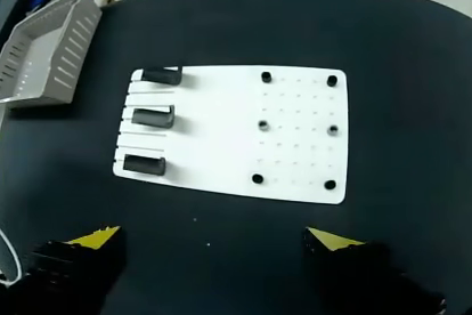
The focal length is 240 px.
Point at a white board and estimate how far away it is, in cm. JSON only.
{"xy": [301, 143], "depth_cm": 25.6}
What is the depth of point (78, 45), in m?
0.380
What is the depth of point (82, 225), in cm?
32.8
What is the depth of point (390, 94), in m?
0.240
